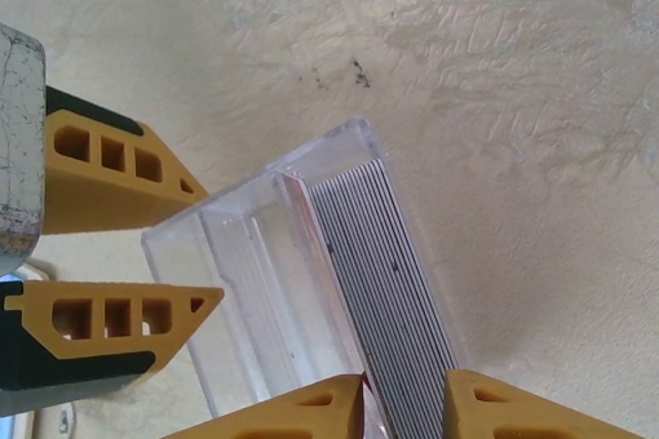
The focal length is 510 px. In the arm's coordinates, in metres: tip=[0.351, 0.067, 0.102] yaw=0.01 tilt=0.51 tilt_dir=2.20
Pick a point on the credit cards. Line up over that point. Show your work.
Credit cards: pixel (380, 255)
Spot straight below the gripper: (422, 373)
Error right in the picture ≈ -0.009 m
Error up in the picture ≈ 0.024 m
Picture right, in the arm's axes = (cos(yaw), sin(yaw)) = (cos(0.01), sin(0.01)) = (1.000, 0.010)
Picture up, in the arm's axes = (-sin(yaw), cos(yaw)) = (-0.010, 1.000)
Move = error right * picture right + error up * picture up = -0.009 * (1.000, 0.010) + 0.024 * (-0.010, 1.000) = (-0.009, 0.024) m
Target = tip + move = (0.351, 0.067) + (-0.009, 0.024) = (0.342, 0.091) m
Distance to move = sqrt((-0.009)^2 + 0.024^2) = 0.026 m
Lined up to begin with (within 0.02 m)? 0.026 >= 0.02, so no
